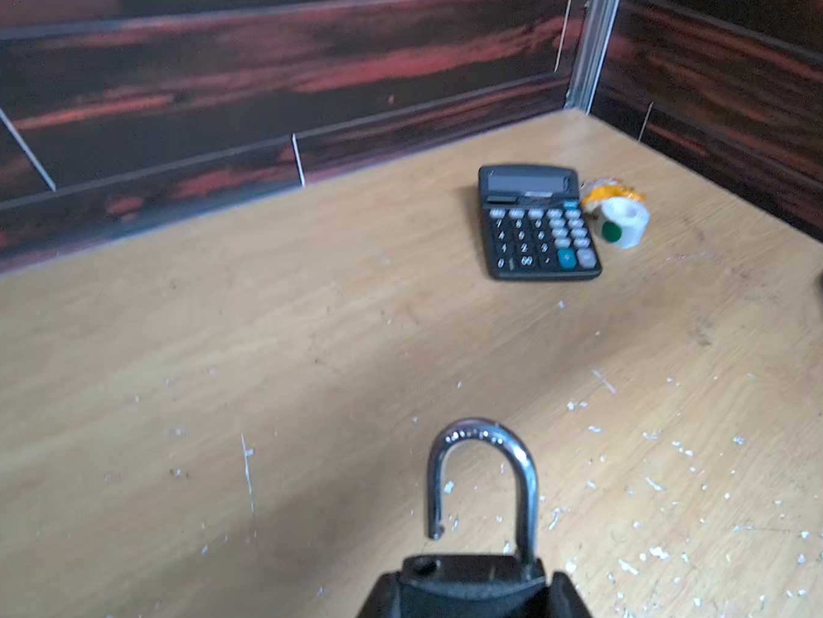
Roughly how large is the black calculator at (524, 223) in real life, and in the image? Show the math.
Real span ≈ 11.1 cm
Opposite edges: (483, 227), (582, 218)
Span in pixels = √((582 - 483)² + (227 - 218)²) = 99 px
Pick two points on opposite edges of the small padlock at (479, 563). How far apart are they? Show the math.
Real span ≈ 3.0 cm
Opposite edges: (404, 563), (541, 563)
Span in pixels = 541 - 404 = 137 px
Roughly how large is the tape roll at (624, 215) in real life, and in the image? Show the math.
Real span ≈ 5.5 cm
Opposite edges: (612, 244), (630, 199)
Span in pixels = √((630 - 612)² + (244 - 199)²) = 48 px
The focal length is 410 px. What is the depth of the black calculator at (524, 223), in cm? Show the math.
Depth = focal length × real span / span in pixels = 410 × 11.1 / 99 = 46.0 cm
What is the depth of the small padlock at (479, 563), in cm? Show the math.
Depth = focal length × real span / span in pixels = 410 × 3.0 / 137 = 9.0 cm
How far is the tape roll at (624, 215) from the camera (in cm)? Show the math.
Depth = focal length × real span / span in pixels = 410 × 5.5 / 48 = 47.0 cm
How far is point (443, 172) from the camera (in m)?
0.53
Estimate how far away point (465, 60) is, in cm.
55.7
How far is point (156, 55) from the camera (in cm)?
36.1
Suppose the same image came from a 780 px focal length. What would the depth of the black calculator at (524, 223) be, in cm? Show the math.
Depth = focal length × real span / span in pixels = 780 × 11.1 / 99 = 87.5 cm
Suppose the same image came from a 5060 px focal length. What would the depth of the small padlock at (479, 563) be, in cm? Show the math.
Depth = focal length × real span / span in pixels = 5060 × 3.0 / 137 = 110.8 cm
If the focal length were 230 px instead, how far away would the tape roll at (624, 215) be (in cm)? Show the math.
Depth = focal length × real span / span in pixels = 230 × 5.5 / 48 = 26.4 cm
